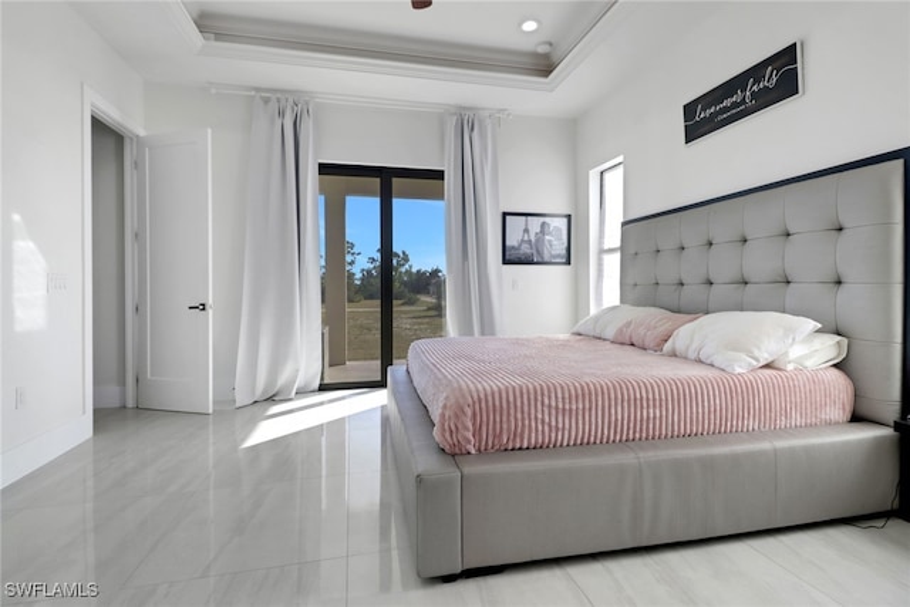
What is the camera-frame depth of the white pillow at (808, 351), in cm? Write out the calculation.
Edges: (770, 363), (843, 359)
Physical size across the view: about 31.0 cm
Size in the image = sqrt((843 - 770)^2 + (363 - 359)^2) = 73 px
Focal length: about 440 px
Depth = focal length * physical size / size in the image = 440 * 31.0 / 73 = 186.8 cm
